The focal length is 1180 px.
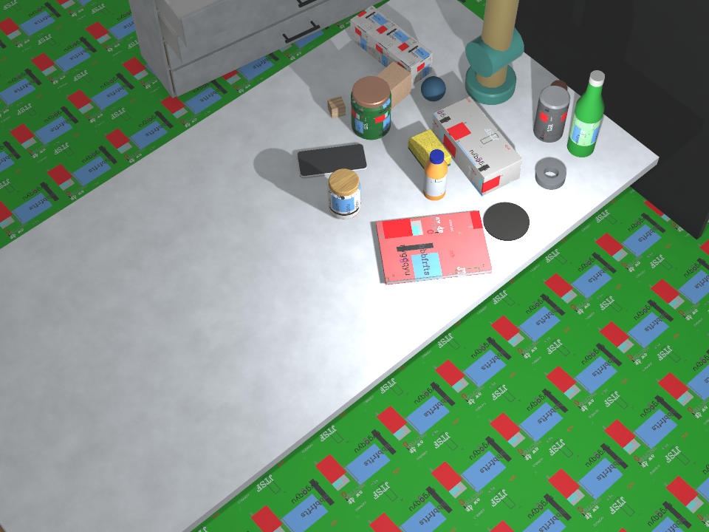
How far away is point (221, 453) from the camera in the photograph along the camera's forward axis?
7.267ft

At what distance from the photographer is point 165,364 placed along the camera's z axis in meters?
2.319

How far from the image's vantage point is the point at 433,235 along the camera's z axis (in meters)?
2.464

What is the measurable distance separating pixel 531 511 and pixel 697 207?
95.8cm

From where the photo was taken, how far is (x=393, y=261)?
2430 millimetres

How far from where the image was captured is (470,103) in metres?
2.587

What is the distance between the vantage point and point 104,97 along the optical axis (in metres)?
3.556

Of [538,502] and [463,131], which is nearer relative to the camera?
[463,131]

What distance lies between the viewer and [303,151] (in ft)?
8.515

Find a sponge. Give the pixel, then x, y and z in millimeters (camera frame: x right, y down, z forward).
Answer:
(425, 146), at (155, -260, 2567)

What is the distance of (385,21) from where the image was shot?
107.38 inches

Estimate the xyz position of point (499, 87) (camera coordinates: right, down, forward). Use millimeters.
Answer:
(327, -402, 2655)

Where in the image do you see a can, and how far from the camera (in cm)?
(551,114), 252.6 cm

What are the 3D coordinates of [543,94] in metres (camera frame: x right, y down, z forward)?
(0.406, -0.368, 2.528)

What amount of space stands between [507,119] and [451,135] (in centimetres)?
18.0

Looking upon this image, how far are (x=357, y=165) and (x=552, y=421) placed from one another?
0.872 meters

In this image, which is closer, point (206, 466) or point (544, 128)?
point (206, 466)

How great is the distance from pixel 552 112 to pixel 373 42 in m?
0.464

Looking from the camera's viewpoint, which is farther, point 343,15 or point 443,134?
point 343,15
